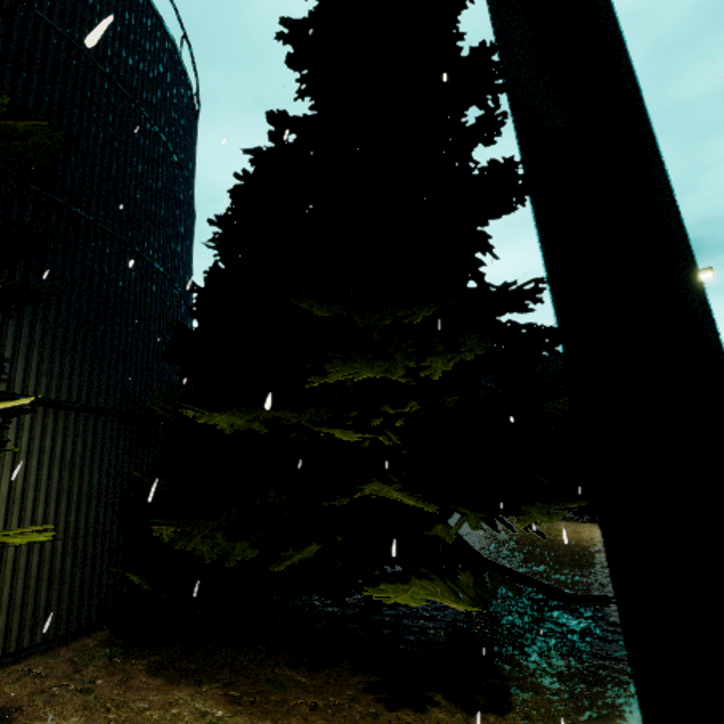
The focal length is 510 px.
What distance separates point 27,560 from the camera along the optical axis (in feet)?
21.7

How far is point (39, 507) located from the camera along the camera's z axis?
685 centimetres

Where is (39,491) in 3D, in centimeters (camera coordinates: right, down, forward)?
(-428, 168, 687)

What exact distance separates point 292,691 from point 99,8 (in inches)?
455

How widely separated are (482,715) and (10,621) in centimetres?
555

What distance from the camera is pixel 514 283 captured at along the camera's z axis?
6.97 metres

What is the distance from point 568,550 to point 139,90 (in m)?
16.2

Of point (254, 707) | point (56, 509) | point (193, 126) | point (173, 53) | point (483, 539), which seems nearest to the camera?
point (254, 707)

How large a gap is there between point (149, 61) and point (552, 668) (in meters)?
13.1

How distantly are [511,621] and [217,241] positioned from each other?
27.8 ft

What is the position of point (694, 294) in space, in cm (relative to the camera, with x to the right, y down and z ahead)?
(41, -9, 63)

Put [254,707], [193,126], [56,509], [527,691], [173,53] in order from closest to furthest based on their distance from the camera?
[254,707], [527,691], [56,509], [173,53], [193,126]

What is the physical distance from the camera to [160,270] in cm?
1022

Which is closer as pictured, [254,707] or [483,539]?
[254,707]

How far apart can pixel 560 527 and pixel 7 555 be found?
67.3 feet

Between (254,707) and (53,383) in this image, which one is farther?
(53,383)

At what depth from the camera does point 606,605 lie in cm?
683

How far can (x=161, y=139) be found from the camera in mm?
10788

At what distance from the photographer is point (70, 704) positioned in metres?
5.49

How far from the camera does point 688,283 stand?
0.63m

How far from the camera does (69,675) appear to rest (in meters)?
6.09

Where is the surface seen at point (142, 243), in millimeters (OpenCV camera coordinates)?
(-4254, -2345, 9652)
